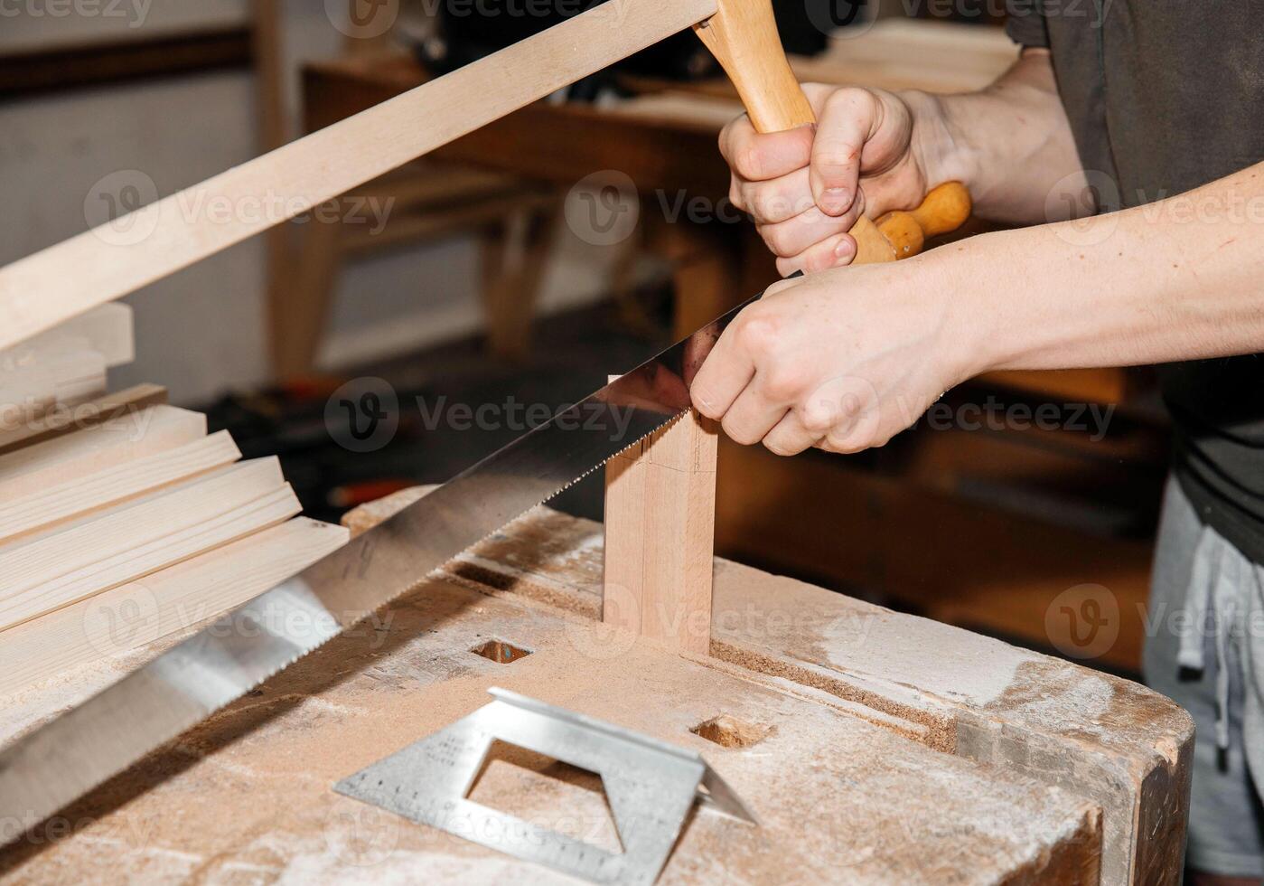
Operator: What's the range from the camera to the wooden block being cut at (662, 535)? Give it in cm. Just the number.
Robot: 119.2
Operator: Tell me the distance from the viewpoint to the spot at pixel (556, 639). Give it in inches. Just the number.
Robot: 47.8
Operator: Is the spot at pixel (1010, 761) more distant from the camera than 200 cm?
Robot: No
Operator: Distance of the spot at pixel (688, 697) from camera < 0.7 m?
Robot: No
